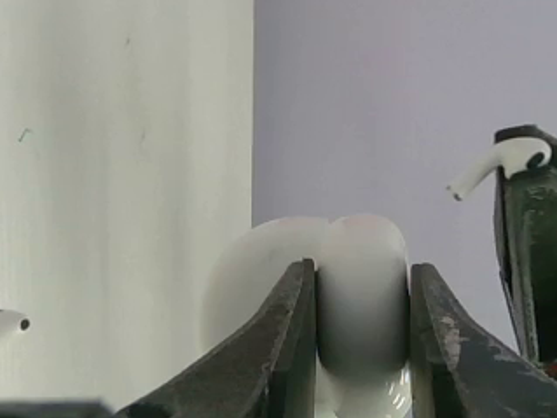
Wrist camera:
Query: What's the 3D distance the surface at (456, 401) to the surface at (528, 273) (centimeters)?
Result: 14.7 cm
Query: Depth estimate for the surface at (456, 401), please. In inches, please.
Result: 3.1 in
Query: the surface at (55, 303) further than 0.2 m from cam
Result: yes
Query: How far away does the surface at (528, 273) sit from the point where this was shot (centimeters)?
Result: 21.4 cm
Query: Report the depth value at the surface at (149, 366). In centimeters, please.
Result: 43.9 cm
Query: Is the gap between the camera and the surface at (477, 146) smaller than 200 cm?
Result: yes
